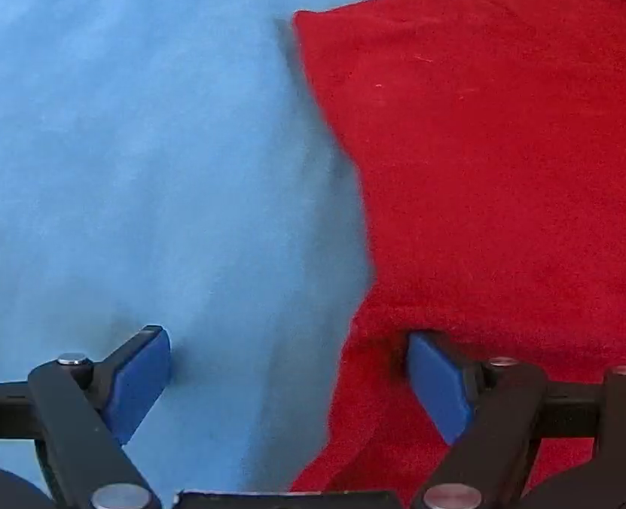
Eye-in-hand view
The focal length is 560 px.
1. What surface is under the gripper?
Light blue fabric, partly covered by red cloth
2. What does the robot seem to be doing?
It seems to be handling a piece of cloth with its gripper.
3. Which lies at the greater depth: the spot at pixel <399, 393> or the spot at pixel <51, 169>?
spot at pixel <51, 169>
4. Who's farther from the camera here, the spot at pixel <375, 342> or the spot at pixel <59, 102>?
spot at pixel <59, 102>
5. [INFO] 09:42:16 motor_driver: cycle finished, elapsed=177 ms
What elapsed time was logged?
The logged elapsed time was 177 ms.
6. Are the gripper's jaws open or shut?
The gripper's jaws are open.
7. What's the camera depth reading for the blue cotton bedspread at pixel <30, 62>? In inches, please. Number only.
7.9
